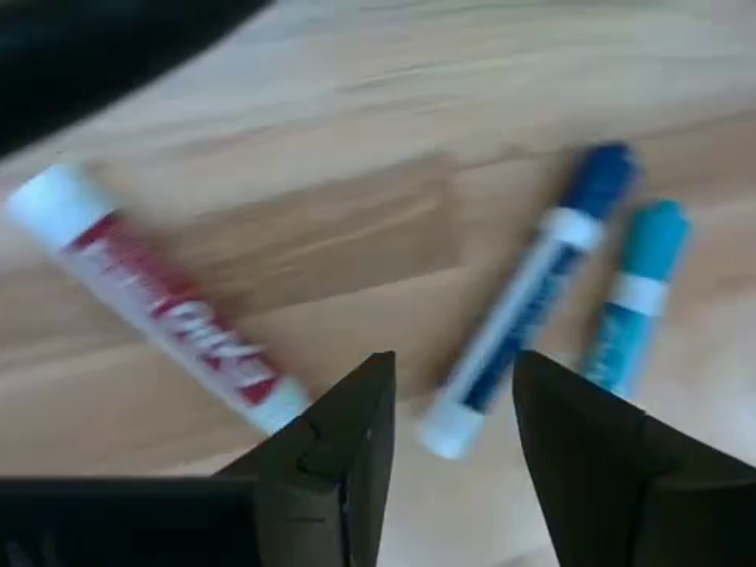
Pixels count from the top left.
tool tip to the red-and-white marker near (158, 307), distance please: 84 mm.
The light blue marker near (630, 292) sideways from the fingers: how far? Right 70 mm.
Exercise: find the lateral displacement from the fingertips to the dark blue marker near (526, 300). Right 28 mm.
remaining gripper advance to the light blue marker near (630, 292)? 80 mm.
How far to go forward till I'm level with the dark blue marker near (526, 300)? 63 mm.
